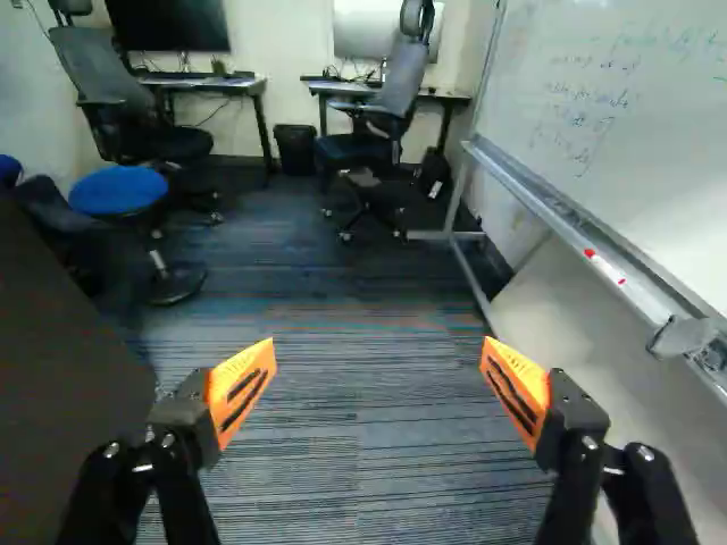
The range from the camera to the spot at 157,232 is 1.7 m.
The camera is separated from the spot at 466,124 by 2.2 m.
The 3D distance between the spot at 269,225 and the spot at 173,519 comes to 2.0 m.
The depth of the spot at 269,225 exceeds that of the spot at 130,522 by 1.8 m.
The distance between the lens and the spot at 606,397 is 0.8 m.
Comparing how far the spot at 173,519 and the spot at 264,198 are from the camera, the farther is the spot at 264,198.
